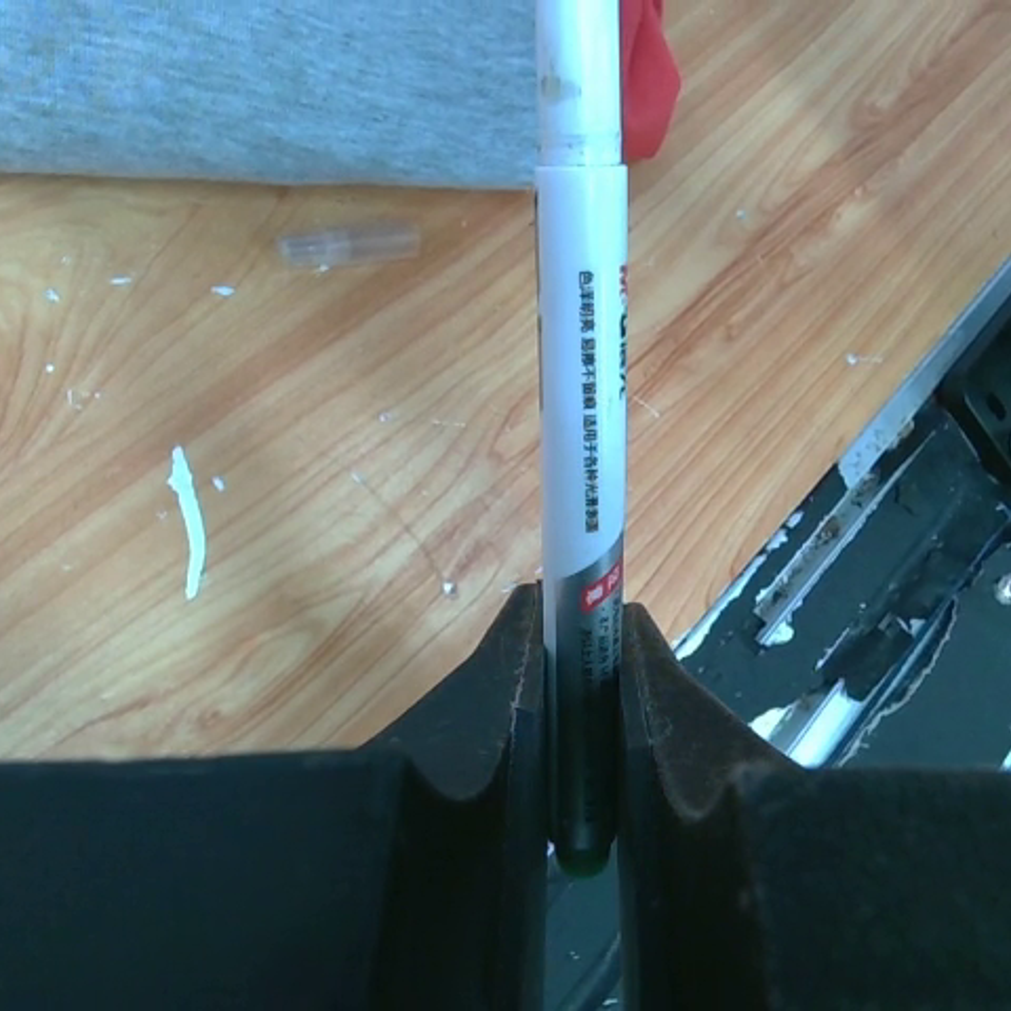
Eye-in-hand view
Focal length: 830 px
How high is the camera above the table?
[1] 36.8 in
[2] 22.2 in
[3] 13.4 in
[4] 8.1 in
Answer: [4]
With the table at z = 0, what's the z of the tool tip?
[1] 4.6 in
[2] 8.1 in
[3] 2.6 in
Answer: [3]
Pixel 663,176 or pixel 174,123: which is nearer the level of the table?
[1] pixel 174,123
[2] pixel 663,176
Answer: [2]
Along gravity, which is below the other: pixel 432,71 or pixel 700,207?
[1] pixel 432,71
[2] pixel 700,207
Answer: [2]
